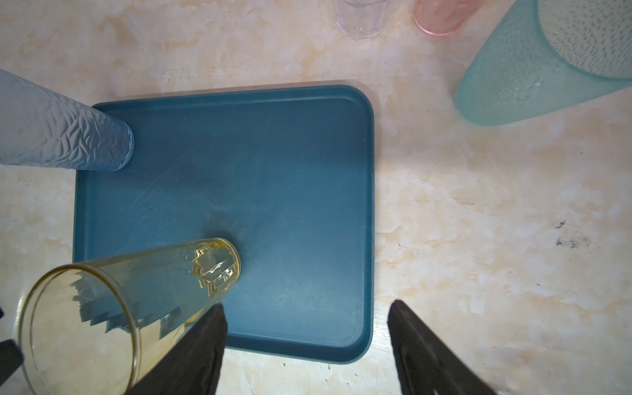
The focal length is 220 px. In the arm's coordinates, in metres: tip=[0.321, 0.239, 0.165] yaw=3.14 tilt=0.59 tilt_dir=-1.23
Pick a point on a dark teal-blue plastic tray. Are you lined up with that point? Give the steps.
Dark teal-blue plastic tray: at (251, 168)
Spot straight below the gripper: (335, 249)
Gap right in the image ≈ -0.095 m
Gap up in the image ≈ 0.085 m
Image right, in the arm's axes = (cos(yaw), sin(yaw)) = (cos(3.14), sin(3.14)) = (-1.000, 0.002)
Image up, in the arm's axes = (-sin(yaw), cos(yaw)) = (-0.002, -1.000)
Move = gap right · image right + gap up · image up = -0.095 · (-1.000, 0.002) + 0.085 · (-0.002, -1.000) = (0.095, -0.085) m
Goal = tip + move = (0.321, 0.239) + (0.095, -0.085) = (0.416, 0.154) m
Distance to move = √(0.095² + (-0.085)²) = 0.127 m
Lined up (within 0.02 m)? 0.127 ≥ 0.02, so no
